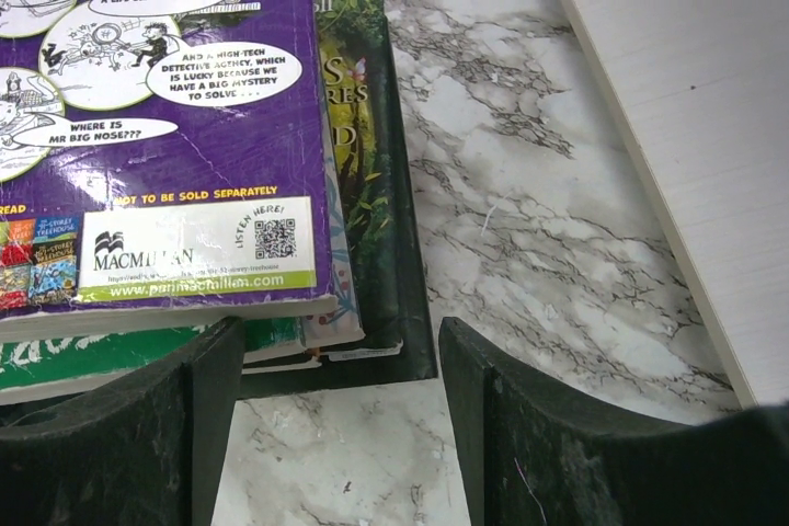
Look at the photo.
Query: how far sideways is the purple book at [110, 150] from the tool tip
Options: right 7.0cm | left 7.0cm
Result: left 7.0cm
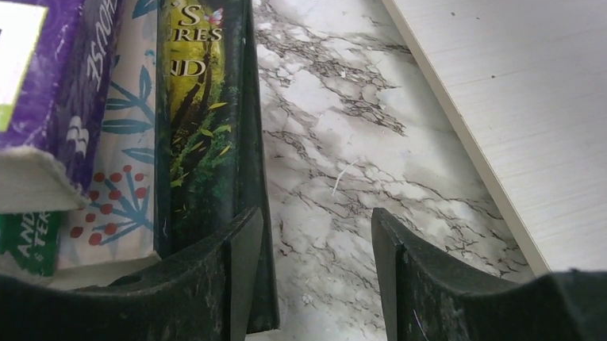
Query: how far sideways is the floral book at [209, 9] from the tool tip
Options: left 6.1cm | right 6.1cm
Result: left 6.1cm
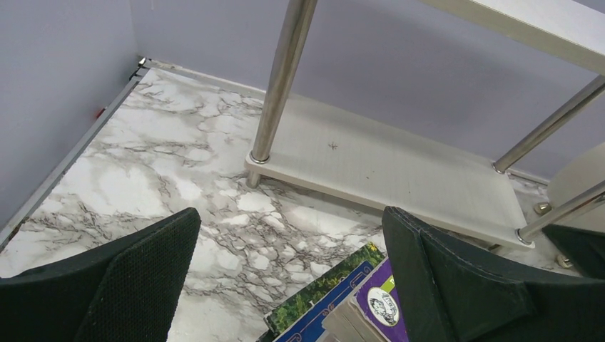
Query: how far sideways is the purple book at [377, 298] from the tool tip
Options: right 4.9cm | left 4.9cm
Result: right 4.9cm
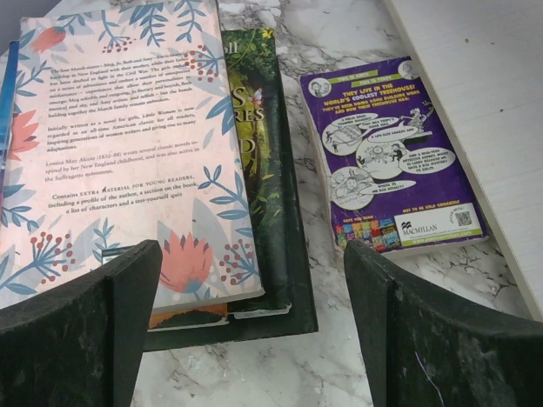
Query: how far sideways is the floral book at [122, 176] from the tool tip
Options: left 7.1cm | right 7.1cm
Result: left 7.1cm
